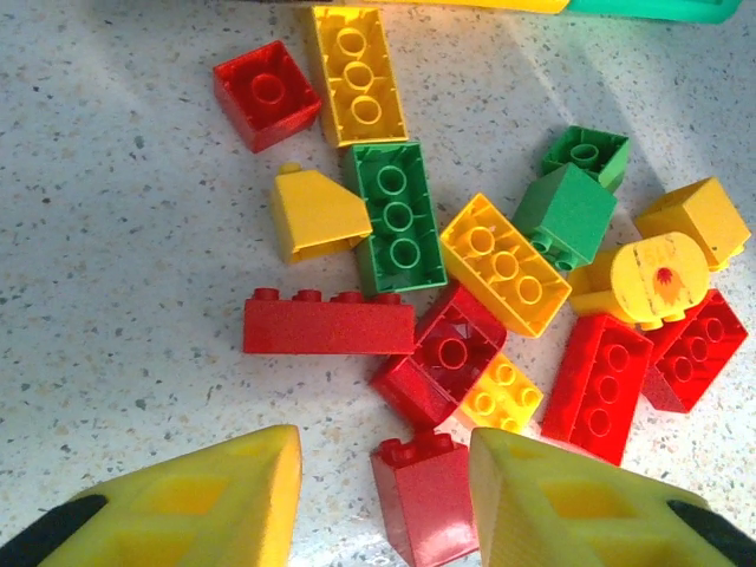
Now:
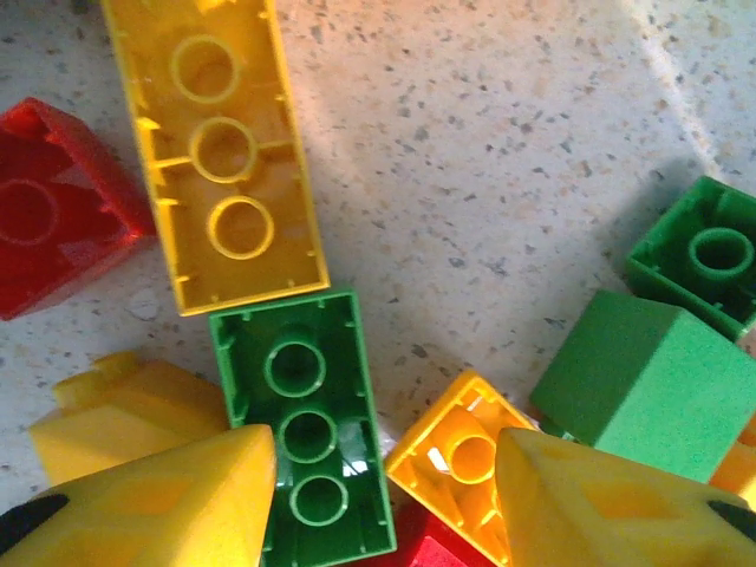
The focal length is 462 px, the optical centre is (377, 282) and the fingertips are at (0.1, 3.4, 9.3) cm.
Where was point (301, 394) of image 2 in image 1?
[395, 193]
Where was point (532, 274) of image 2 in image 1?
[495, 173]
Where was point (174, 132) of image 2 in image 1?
[337, 67]
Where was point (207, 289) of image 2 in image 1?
[352, 134]
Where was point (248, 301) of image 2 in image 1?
[371, 141]
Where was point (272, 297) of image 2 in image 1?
[382, 140]
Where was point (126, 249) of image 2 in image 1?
[314, 114]
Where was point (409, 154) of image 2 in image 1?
[429, 106]
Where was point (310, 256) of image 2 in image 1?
[399, 125]
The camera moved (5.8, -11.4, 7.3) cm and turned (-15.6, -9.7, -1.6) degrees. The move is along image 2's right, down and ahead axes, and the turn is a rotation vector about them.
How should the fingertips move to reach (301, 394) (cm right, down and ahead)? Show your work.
In image 1: (395, 193)
Lens distortion: small
Without the rotation = (395, 193) rotated by (15.6, 9.7, 1.6) degrees = (486, 49)
Parallax in y = 49 - 394 = -345 px
Pixels from centre = 49 - 282 = -233 px
Depth = (focal length * move down - pixels from centre * move ahead) / parallax = (462 * (-11.4) - (-233) * 7.3) / (-345) = (-5266.8 - (-1700.9)) / (-345) = -3565.9 / (-345) = 10.3 cm
Right of the camera = (x - centre x) * depth / focal length = (301 - 377) * 10.3 / 462 = -1.7 cm
Down from the camera = (y - centre y) * depth / focal length = (394 - 282) * 10.3 / 462 = 2.5 cm
From the fingertips = (right, down, depth) - fingertips = (-1.7, 2.5, 10.3) - (0.1, 3.4, 9.3) = (-1.8, -0.9, 1.0) cm
Would closing now pinch that exact spot? maybe
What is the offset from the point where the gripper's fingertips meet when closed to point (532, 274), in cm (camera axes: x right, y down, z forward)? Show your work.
In image 1: (495, 173)
Lens distortion: small
Without the rotation = (495, 173) rotated by (15.6, 9.7, 1.6) degrees = (609, 19)
Parallax in y = 19 - 274 = -255 px
Pixels from centre = 19 - 282 = -263 px
Depth = (focal length * move down - pixels from centre * move ahead) / parallax = (462 * (-11.4) - (-263) * 7.3) / (-255) = (-5266.8 - (-1919.9)) / (-255) = -3346.9 / (-255) = 13.1 cm
Right of the camera = (x - centre x) * depth / focal length = (532 - 377) * 13.1 / 462 = 4.4 cm
Down from the camera = (y - centre y) * depth / focal length = (274 - 282) * 13.1 / 462 = -0.2 cm
From the fingertips = (right, down, depth) - fingertips = (4.4, -0.2, 13.1) - (0.1, 3.4, 9.3) = (4.3, -3.6, 3.8) cm
Would closing now pinch that exact spot? no
